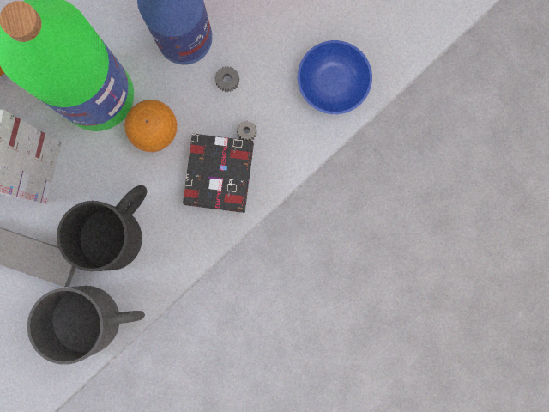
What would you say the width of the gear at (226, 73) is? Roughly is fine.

approximately 26 millimeters

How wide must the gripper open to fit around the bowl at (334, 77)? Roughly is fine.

approximately 85 millimeters

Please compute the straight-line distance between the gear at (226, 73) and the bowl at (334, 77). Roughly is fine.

approximately 127 millimeters

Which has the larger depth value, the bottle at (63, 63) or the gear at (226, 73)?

the gear

